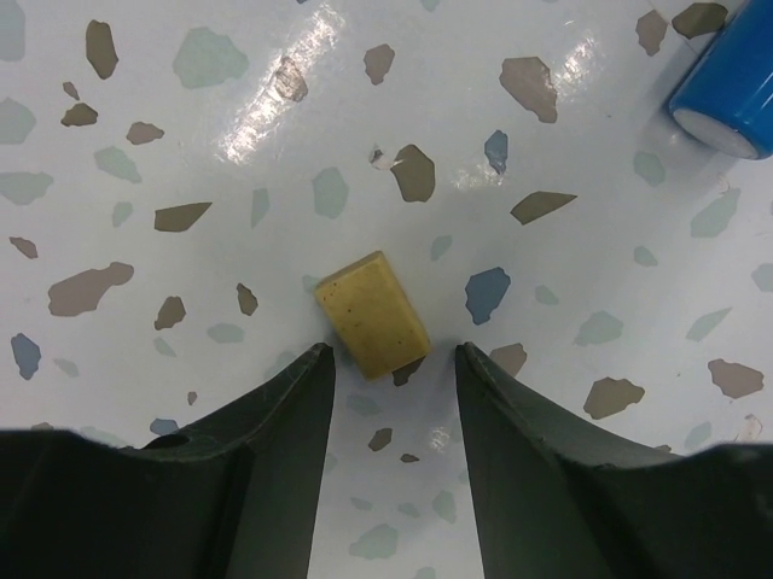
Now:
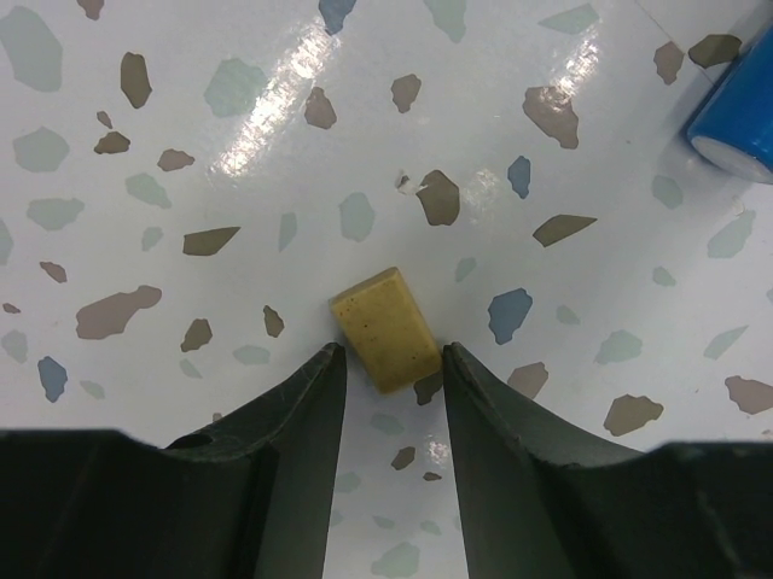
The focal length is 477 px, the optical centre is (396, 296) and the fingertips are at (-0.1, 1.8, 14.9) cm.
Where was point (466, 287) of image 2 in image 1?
[442, 266]
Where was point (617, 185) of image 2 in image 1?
[598, 160]
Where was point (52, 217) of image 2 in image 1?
[20, 191]
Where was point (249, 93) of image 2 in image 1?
[218, 63]
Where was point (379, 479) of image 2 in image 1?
[356, 460]
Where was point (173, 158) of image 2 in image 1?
[142, 131]
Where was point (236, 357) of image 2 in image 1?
[210, 335]
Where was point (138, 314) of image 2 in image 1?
[110, 291]
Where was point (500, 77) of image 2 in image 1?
[476, 48]
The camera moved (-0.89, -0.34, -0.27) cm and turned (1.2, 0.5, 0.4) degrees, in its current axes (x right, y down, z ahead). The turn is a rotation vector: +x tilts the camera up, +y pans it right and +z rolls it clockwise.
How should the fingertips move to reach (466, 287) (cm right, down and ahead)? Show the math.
Match in image 1: (442, 266)
Lens distortion: small
Corrected for the turn = (442, 266) rotated by (-1.2, -0.5, -0.4) degrees = (438, 276)
Parallax in x = 438 - 466 = -28 px
Pixels from centre = 438 - 396 = 42 px
Depth = (focal length * move right - pixels from centre * move ahead) / parallax = (477 * (-0.89) - 42 * (-0.27)) / (-28) = (-424.53 - (-11.34)) / (-28) = -413.19 / (-28) = 14.8 cm
Right of the camera = (x - centre x) * depth / focal length = (466 - 396) * 14.8 / 477 = 2.2 cm
Down from the camera = (y - centre y) * depth / focal length = (287 - 296) * 14.8 / 477 = -0.3 cm
Offset = (right, down, depth) - fingertips = (2.2, -0.3, 14.8) - (-0.1, 1.8, 14.9) = (2.3, -2.1, -0.1) cm
Is that point where the fingertips would close? no
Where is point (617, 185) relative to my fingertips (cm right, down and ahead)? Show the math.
Match in image 1: (598, 160)
Lens distortion: small
Corrected for the turn = (598, 160) rotated by (-1.2, -0.5, -0.4) degrees = (591, 170)
Parallax in x = 591 - 617 = -26 px
Pixels from centre = 591 - 396 = 195 px
Depth = (focal length * move right - pixels from centre * move ahead) / parallax = (477 * (-0.89) - 195 * (-0.27)) / (-26) = (-424.53 - (-52.65)) / (-26) = -371.88 / (-26) = 14.3 cm
Right of the camera = (x - centre x) * depth / focal length = (617 - 396) * 14.3 / 477 = 6.6 cm
Down from the camera = (y - centre y) * depth / focal length = (185 - 296) * 14.3 / 477 = -3.3 cm
Offset = (right, down, depth) - fingertips = (6.6, -3.3, 14.3) - (-0.1, 1.8, 14.9) = (6.7, -5.1, -0.6) cm
Is that point where the fingertips would close? no
